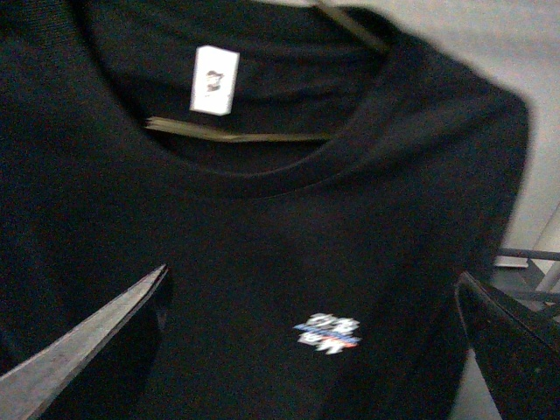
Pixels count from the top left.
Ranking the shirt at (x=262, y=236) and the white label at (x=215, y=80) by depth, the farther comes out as the shirt.
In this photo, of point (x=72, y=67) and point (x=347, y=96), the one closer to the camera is point (x=72, y=67).
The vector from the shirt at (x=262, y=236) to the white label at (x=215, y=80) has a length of 97 millimeters.
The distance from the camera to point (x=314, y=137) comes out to 208 millimeters.
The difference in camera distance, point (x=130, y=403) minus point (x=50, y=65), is -94 millimeters.
